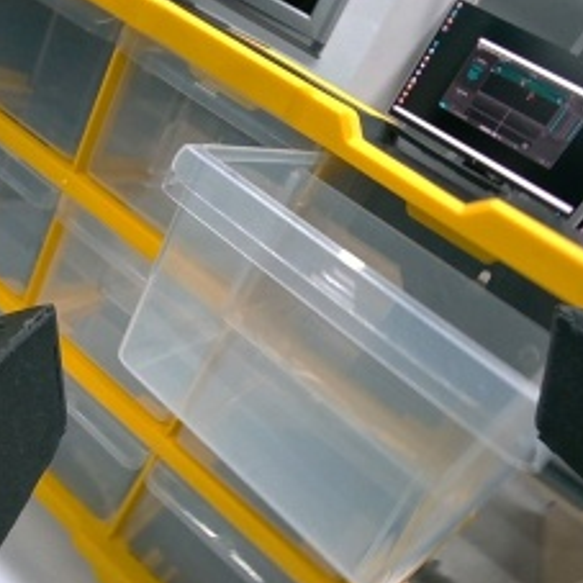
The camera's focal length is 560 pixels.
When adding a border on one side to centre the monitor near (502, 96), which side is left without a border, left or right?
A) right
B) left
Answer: B)
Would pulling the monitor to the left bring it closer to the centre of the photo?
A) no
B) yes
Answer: B)
